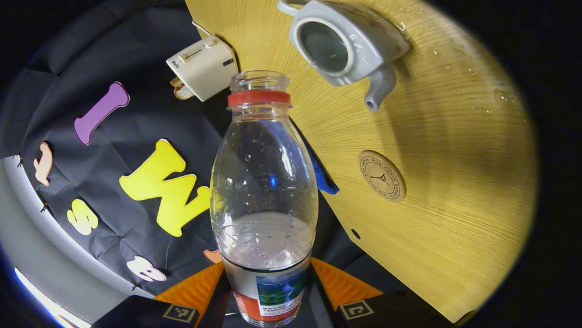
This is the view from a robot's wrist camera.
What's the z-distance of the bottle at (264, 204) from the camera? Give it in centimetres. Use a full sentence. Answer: The depth of the bottle at (264, 204) is 8.1 cm.
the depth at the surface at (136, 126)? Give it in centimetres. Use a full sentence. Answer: The surface at (136, 126) is at a depth of 47.9 cm.
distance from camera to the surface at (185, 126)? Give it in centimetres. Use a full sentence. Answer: The surface at (185, 126) lies at roughly 53.8 cm from the camera.
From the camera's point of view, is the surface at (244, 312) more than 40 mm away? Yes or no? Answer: yes
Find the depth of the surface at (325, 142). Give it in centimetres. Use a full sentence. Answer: The camera is separated from the surface at (325, 142) by 38.9 cm.
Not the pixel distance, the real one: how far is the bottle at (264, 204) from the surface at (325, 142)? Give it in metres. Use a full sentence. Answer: The estimated distance from the surface at (325, 142) to the bottle at (264, 204) is 0.328 m.
